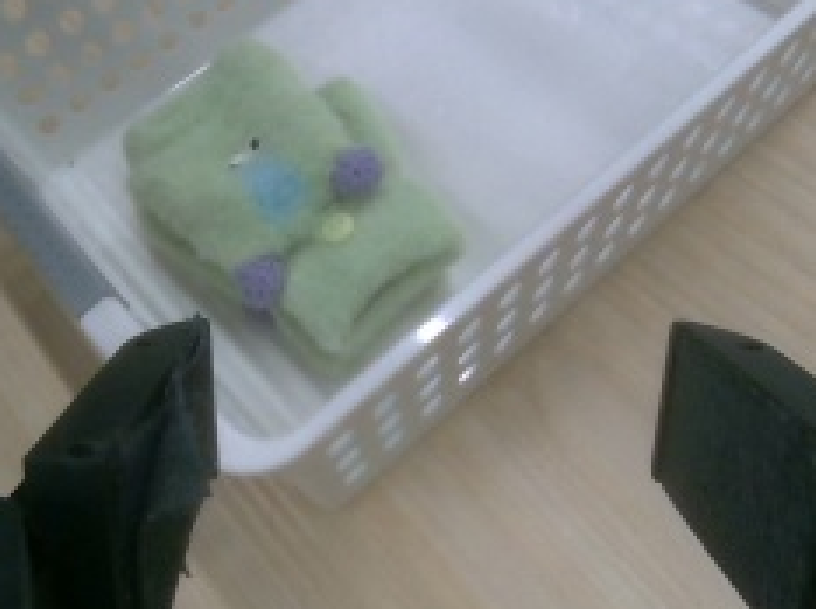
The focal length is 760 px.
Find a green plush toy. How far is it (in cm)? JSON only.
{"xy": [281, 204], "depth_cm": 23.5}
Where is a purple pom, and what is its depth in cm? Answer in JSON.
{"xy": [358, 169], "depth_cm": 23.5}
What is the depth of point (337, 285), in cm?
23.1
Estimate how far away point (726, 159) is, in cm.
25.9
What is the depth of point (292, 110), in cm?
24.2
